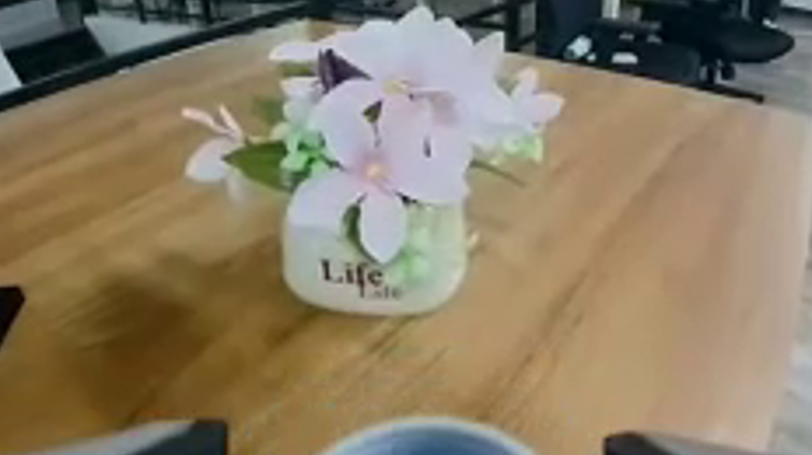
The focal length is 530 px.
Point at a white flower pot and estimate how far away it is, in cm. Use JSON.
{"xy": [327, 271], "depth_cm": 32.6}
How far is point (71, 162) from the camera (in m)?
0.567
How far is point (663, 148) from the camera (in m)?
0.535
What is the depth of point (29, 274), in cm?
38.4
